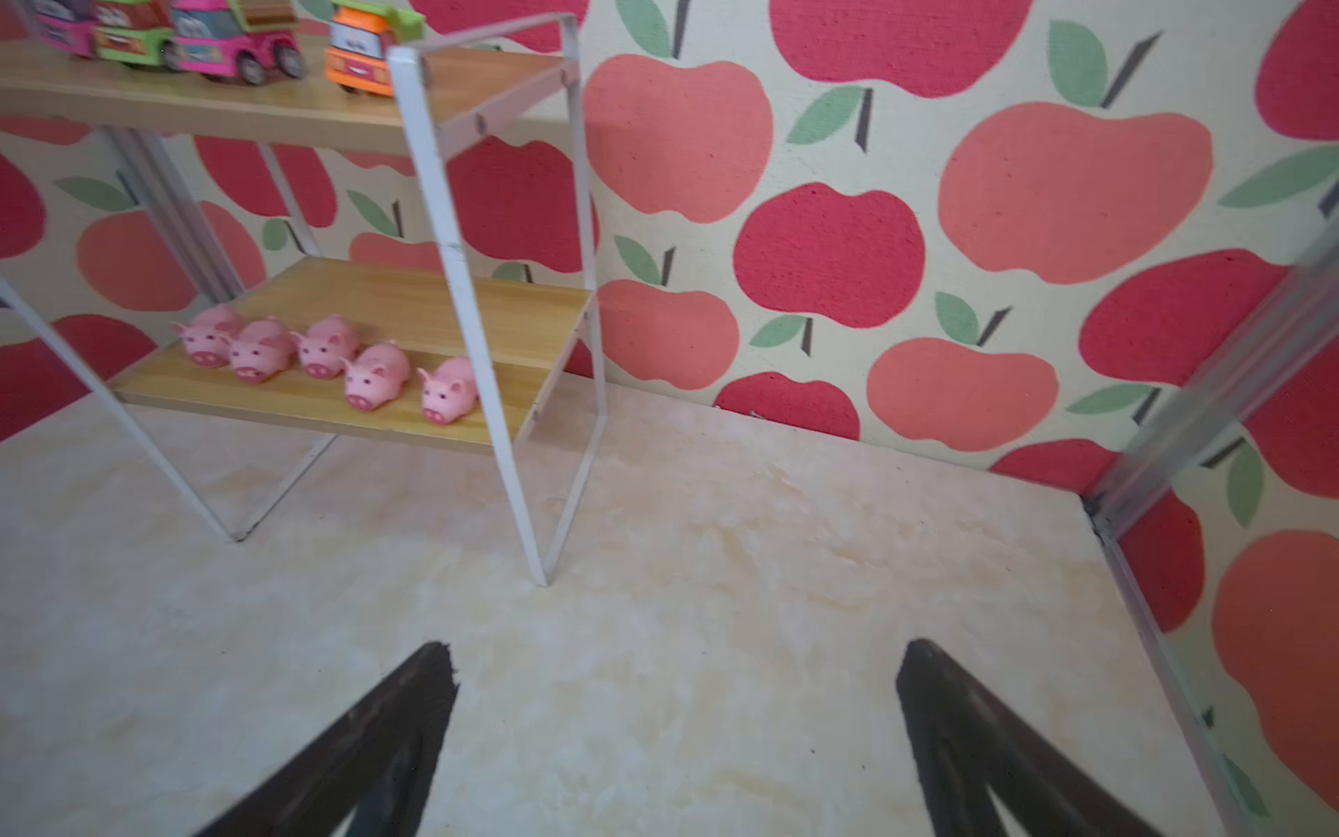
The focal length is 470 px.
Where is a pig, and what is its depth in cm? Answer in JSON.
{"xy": [216, 326], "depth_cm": 33.4}
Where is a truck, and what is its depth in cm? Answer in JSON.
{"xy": [234, 36], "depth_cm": 21.1}
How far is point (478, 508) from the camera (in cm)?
45.8
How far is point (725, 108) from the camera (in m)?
0.42
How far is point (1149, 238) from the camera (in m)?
0.39
